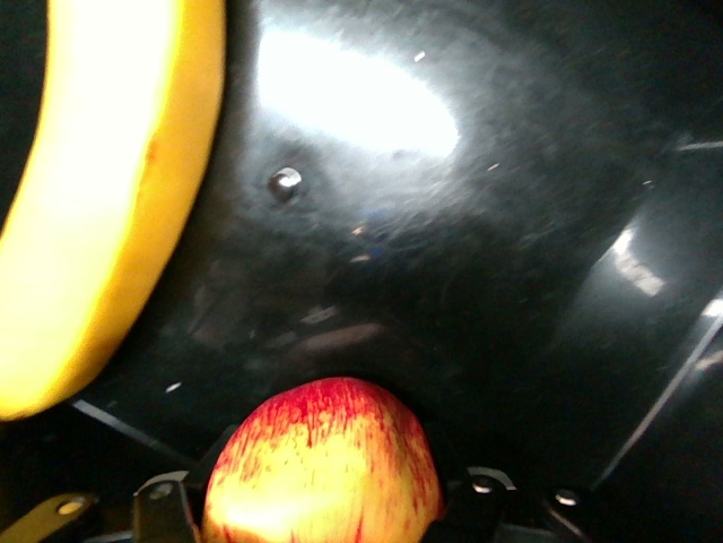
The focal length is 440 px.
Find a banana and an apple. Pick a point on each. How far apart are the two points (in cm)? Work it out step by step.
Banana: pixel (133, 87), depth ≈ 10.4 cm
Apple: pixel (330, 464), depth ≈ 10.5 cm
Offset across the image ≈ 10.2 cm
Depth offset = 10.5 - 10.4 = 0.1 cm
Total distance = √(offset across the image² + depth offset²) = √(10.2² + 0.1²) = 10.2 cm
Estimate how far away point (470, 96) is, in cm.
13.7
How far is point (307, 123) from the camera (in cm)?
14.0
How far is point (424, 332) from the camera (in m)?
0.152
